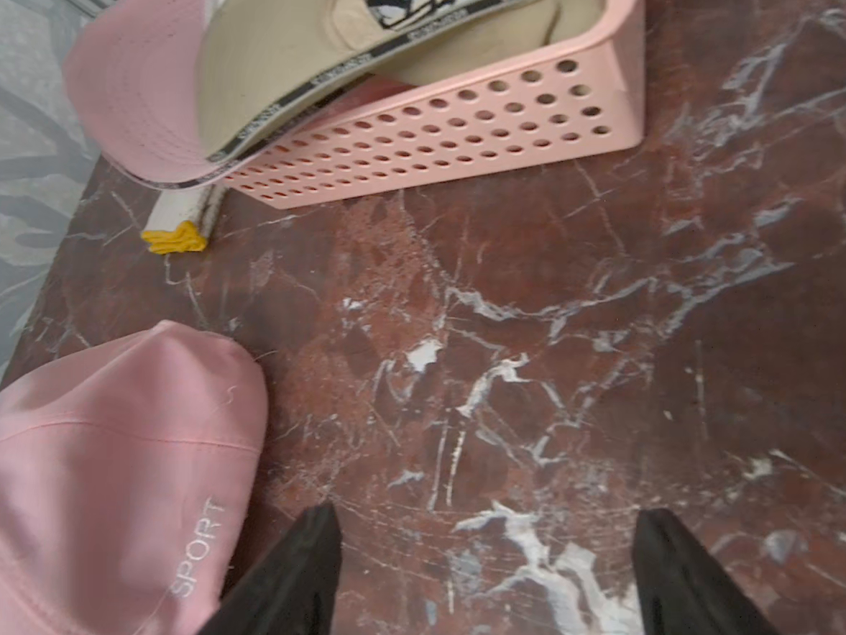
### Along the gripper's pointing direction, would the cap @ (70, 487) lie beyond a 0.041m advance?
Yep.

### Align with the cap @ (70, 487): left or right?
left

